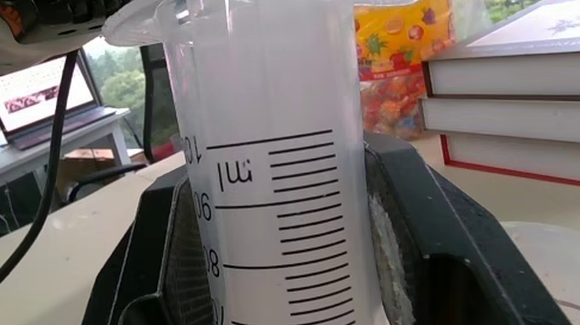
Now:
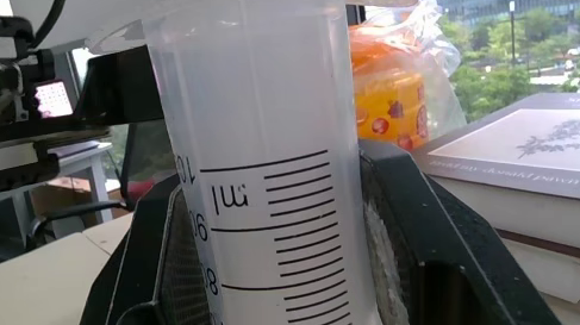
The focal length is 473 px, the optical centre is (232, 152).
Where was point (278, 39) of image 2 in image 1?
moved
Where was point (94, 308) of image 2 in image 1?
on the gripper
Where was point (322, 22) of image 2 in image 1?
moved
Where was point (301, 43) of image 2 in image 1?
moved
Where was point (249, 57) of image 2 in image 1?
moved
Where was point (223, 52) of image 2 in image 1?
moved
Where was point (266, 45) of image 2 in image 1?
moved
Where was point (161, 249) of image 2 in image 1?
on the gripper
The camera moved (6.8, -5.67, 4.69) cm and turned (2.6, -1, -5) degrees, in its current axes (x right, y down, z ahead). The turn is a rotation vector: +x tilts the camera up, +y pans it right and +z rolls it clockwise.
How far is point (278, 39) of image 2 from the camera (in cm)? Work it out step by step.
In image 1: it moved, so can't triangulate
Depth ≈ 7.3 cm
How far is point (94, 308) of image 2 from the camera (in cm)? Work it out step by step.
In image 1: it moves with the camera, so can't triangulate
Depth ≈ 6.4 cm
